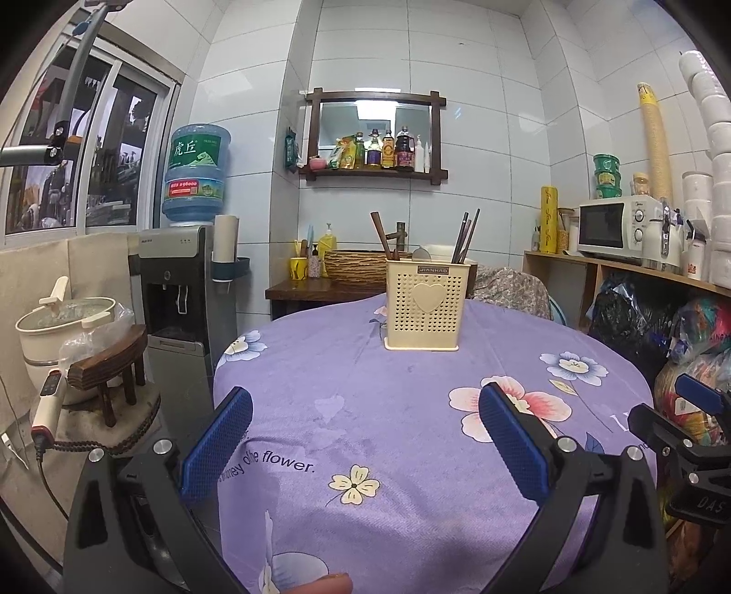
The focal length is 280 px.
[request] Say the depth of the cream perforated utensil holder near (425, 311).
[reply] Estimated at 46.6 cm.
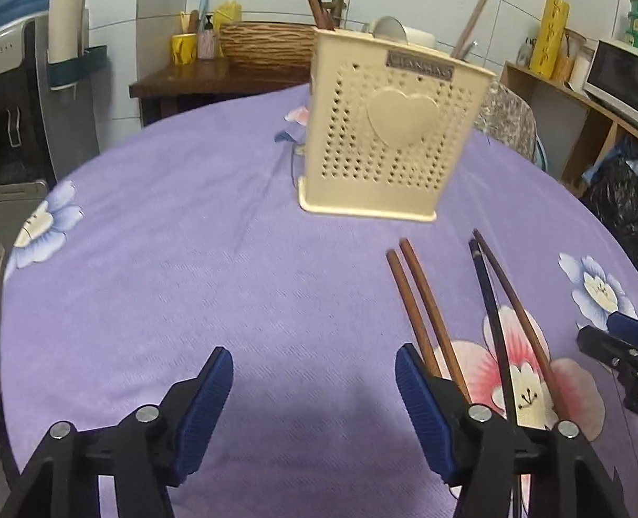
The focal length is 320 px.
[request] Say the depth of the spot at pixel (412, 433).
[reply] Estimated at 15.0 cm.
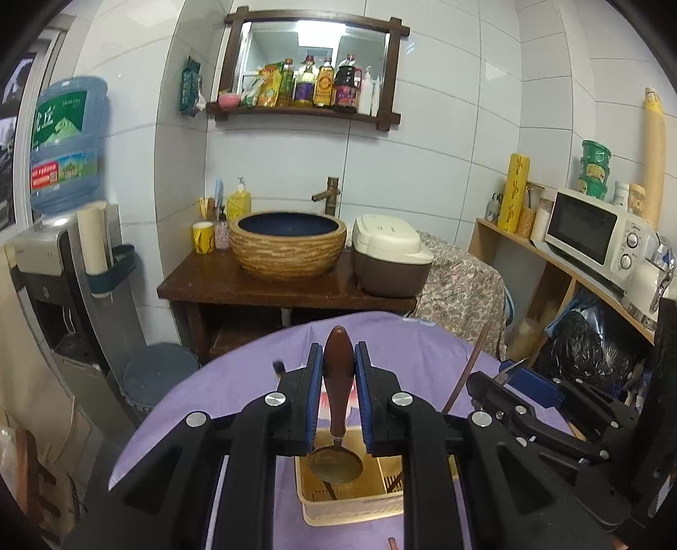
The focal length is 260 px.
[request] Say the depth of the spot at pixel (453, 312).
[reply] Estimated at 75.6 cm.
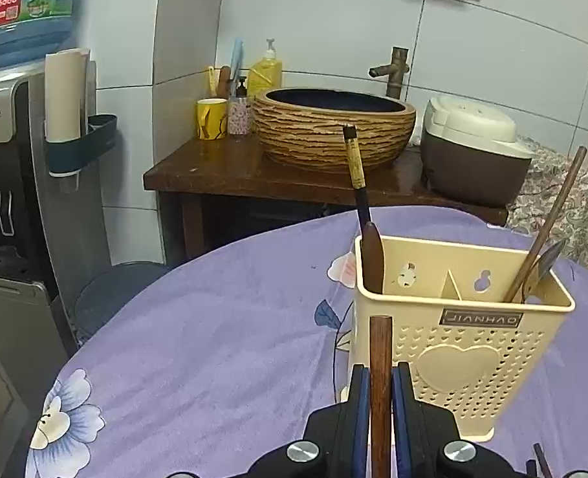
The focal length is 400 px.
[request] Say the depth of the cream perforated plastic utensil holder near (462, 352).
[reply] Estimated at 22.6 cm.
